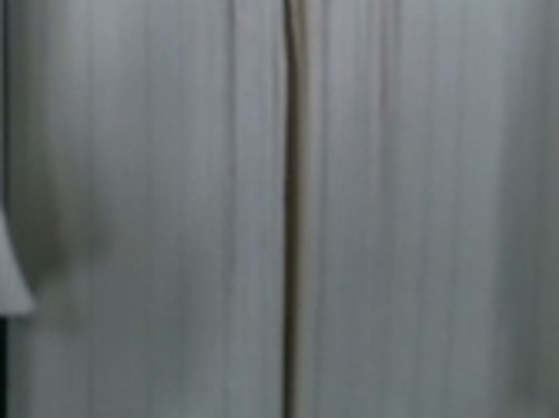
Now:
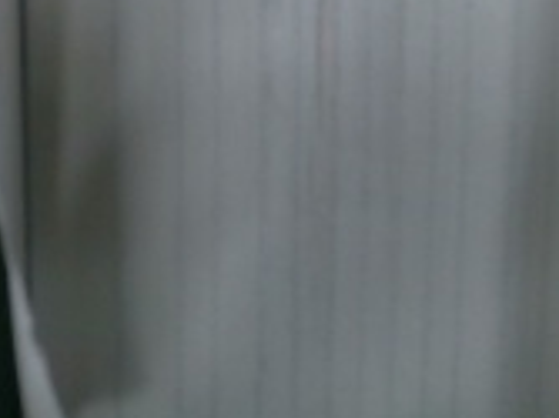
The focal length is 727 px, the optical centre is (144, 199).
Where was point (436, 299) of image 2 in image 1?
out of view
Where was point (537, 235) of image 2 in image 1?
out of view
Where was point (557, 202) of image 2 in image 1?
out of view
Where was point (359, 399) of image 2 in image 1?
out of view
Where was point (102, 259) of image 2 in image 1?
out of view
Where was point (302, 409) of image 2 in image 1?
out of view
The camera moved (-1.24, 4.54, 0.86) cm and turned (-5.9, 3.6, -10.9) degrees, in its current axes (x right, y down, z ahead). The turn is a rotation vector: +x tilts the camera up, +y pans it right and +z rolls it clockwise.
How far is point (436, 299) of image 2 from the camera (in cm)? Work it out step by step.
Same point in image 1: out of view, so can't triangulate
Depth ~ 6.1 cm
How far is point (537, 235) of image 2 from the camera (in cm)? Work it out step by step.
Same point in image 1: out of view, so can't triangulate
Depth ~ 6.0 cm
